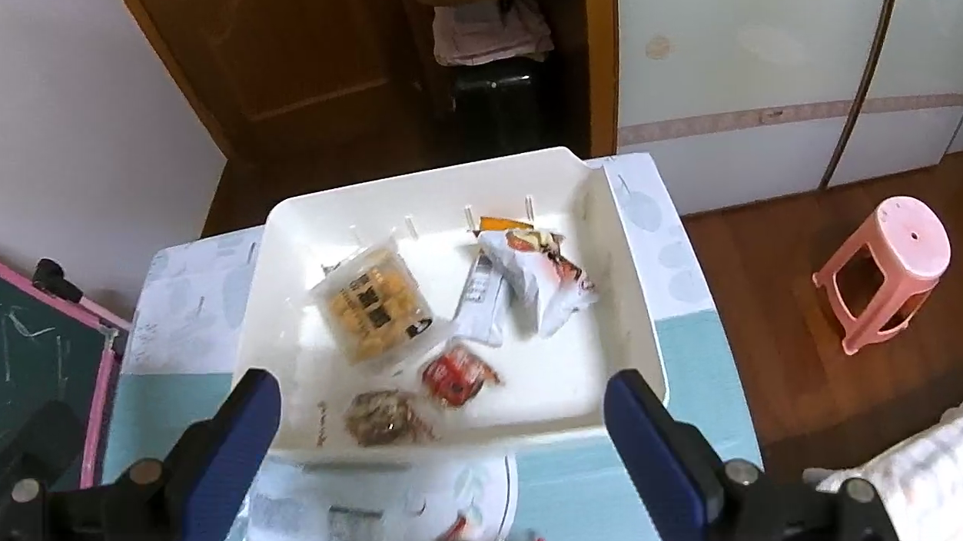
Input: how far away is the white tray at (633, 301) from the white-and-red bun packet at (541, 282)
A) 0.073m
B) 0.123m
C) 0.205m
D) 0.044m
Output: A)
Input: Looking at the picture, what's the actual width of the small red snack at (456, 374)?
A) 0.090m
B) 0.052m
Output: B)
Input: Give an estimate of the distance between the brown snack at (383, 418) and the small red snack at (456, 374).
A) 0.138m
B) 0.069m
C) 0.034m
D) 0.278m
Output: B)
